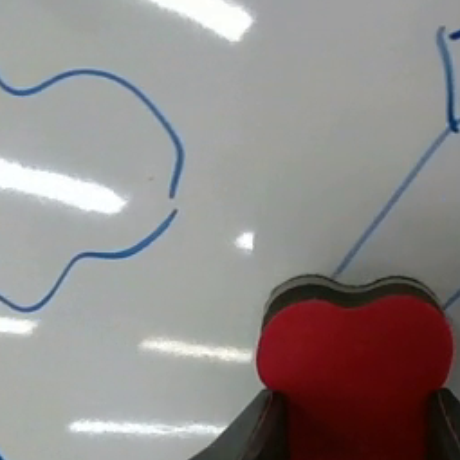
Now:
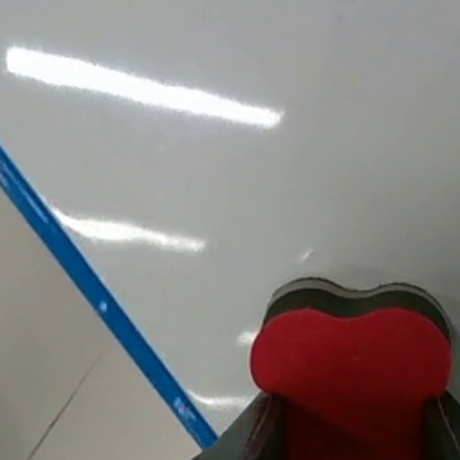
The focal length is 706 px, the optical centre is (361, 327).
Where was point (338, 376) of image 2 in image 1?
moved
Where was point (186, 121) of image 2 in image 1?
[155, 360]
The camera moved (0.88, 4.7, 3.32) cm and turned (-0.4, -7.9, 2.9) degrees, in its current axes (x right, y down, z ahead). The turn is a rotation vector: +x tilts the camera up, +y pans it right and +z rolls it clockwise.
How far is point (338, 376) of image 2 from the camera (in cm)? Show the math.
Same point in image 1: it moved, so can't triangulate
Depth by eye ≈ 14.2 cm
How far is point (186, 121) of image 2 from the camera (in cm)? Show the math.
Same point in image 1: (155, 360)
Lens distortion: small
Corrected for the turn = (155, 360) rotated by (0.4, 7.9, -2.9) degrees = (259, 362)
Shift in y = 362 - 121 = 241 px
Pixels from centre = 362 - 327 = 35 px
Depth = (focal length · move down - pixels from centre · move ahead) / shift = (706 · 4.7 - 35 · 3.32) / 241 = (3318.2 - 116.2) / 241 = 3202 / 241 = 13.3 cm
